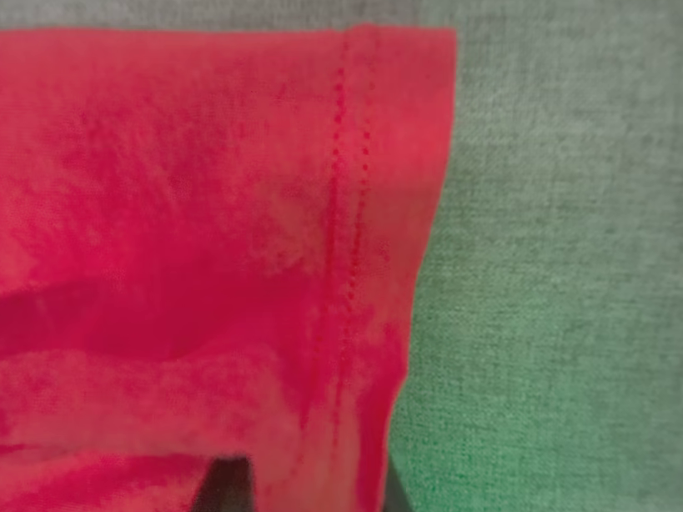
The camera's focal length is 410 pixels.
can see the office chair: NO
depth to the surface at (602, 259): 3.4 inches
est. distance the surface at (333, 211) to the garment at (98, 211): 1.8 inches
